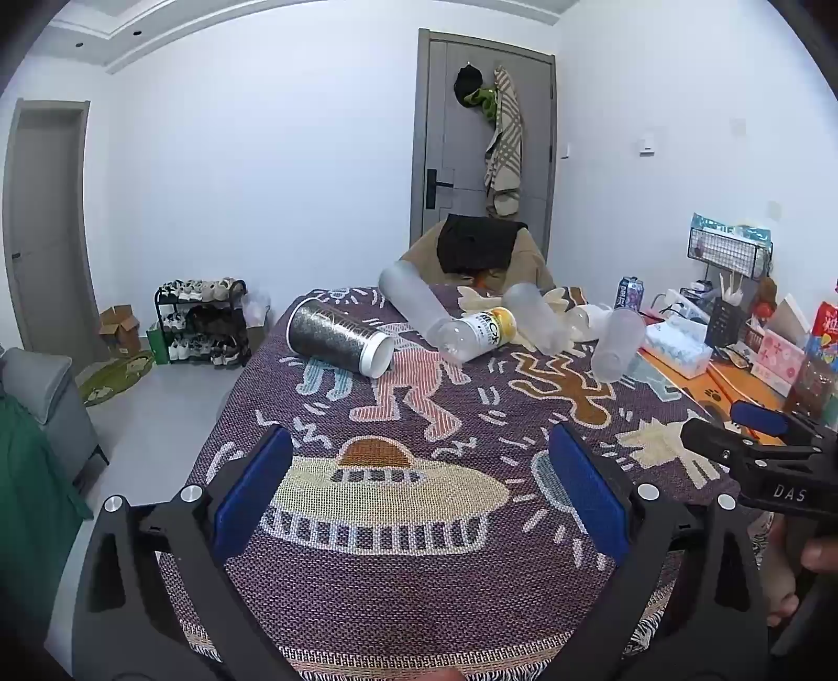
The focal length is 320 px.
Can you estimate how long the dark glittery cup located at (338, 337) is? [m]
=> about 0.156 meters
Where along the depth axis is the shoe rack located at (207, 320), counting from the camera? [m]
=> about 1.679 meters
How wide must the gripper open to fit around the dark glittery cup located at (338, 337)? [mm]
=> about 67 millimeters
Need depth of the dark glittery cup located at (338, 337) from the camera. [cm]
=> about 41.0 centimeters
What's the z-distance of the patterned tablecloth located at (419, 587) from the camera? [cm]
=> about 17.5 centimeters
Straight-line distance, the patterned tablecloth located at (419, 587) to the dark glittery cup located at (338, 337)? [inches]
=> about 12.2 inches
